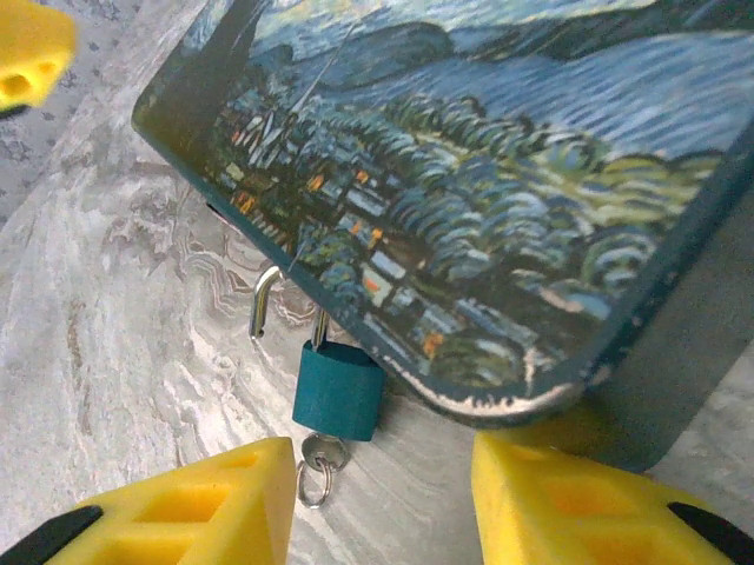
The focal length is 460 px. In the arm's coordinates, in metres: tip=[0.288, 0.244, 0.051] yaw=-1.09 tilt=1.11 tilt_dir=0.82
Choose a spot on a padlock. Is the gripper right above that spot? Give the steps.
Padlock: at (342, 383)
Going straight down, the gripper lands at: (460, 480)
Offset right in the picture ~ -0.021 m
Offset up in the picture ~ 0.025 m
Picture right, in the arm's axes = (cos(yaw), sin(yaw)) = (cos(-1.09), sin(-1.09)) = (0.462, -0.887)
Picture up, in the arm's axes = (-sin(yaw), cos(yaw)) = (0.887, 0.462)
Move = offset right * picture right + offset up * picture up = -0.021 * (0.462, -0.887) + 0.025 * (0.887, 0.462) = (0.012, 0.030) m
New position = tip + move = (0.288, 0.244) + (0.012, 0.030) = (0.300, 0.274) m
Length of the move = sqrt(0.012**2 + 0.030**2) = 0.032 m
Lined up (within 0.02 m)? 0.032 >= 0.02, so no
